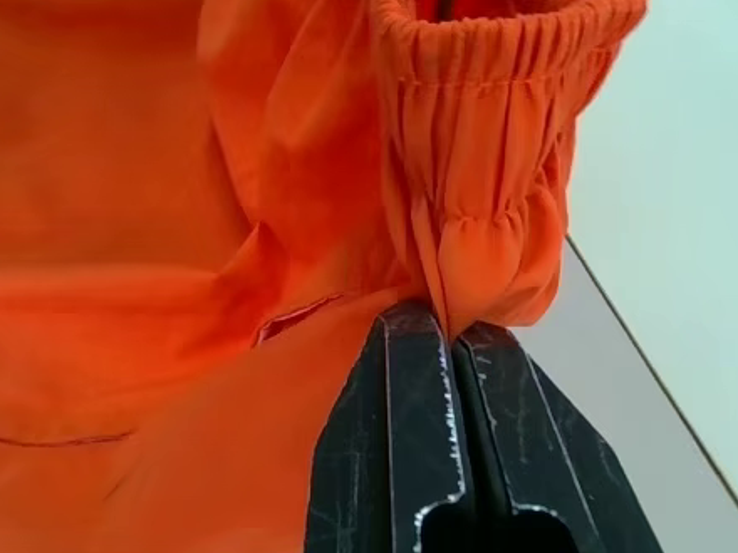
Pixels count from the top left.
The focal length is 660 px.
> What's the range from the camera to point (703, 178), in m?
Around 0.443 m.
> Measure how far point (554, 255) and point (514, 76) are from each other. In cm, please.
Around 2.8 cm.
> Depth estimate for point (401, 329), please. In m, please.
Around 0.080 m.
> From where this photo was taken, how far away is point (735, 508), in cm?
Around 31.9 cm.
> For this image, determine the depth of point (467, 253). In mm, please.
Around 85 mm.
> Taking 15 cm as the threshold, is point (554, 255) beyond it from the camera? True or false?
False.
